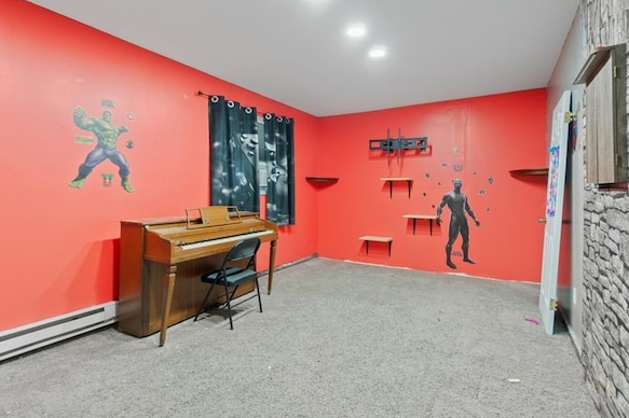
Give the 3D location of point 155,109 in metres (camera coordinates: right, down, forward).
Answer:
(-1.54, -0.98, 3.21)

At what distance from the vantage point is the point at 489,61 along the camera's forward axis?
10.6 ft

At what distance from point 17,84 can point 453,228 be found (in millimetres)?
4787

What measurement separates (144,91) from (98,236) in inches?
55.1

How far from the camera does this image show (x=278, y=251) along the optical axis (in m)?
4.90

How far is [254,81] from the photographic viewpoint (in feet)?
13.0

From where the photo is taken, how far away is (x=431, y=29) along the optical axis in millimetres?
2620

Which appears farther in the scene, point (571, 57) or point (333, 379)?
point (571, 57)

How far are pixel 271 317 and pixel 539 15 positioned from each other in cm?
334

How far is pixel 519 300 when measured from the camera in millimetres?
3489

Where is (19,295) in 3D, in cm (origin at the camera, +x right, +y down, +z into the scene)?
(-208, 61, 237)

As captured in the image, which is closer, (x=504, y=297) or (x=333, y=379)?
(x=333, y=379)

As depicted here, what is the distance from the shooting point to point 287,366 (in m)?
2.21

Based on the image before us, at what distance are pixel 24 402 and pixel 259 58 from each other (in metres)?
3.14

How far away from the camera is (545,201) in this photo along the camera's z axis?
4025 millimetres

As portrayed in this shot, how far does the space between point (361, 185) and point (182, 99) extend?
117 inches

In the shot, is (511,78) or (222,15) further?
(511,78)

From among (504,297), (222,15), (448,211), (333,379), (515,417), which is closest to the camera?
(515,417)

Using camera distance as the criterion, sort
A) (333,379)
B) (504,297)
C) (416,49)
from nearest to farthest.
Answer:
(333,379) → (416,49) → (504,297)

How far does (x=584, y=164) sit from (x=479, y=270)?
2.62m

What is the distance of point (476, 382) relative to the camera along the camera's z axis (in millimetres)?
1993

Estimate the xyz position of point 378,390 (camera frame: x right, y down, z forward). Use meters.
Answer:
(0.38, 1.08, 1.93)

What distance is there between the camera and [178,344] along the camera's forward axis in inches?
101
